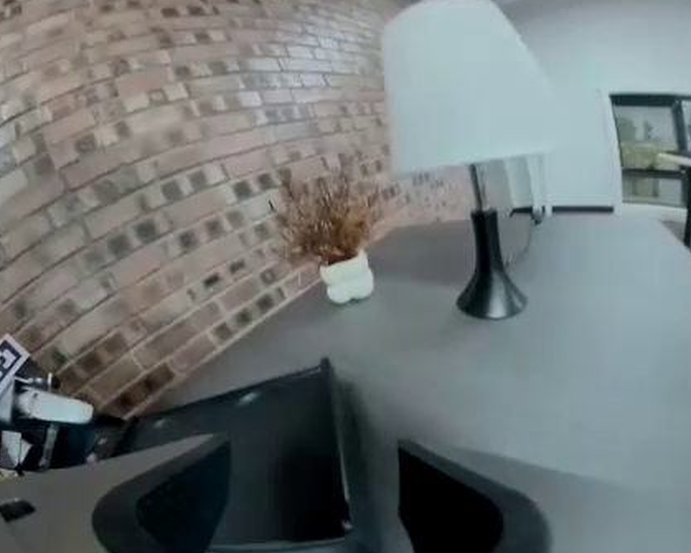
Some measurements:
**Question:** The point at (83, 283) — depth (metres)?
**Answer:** 0.348 metres

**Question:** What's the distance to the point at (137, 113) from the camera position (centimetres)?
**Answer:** 42.0 centimetres

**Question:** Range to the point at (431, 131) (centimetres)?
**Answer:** 22.1 centimetres

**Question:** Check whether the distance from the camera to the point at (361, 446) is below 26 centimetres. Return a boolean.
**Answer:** true

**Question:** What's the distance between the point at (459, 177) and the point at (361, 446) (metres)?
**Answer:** 1.841 metres

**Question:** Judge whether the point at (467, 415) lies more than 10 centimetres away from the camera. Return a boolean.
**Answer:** true

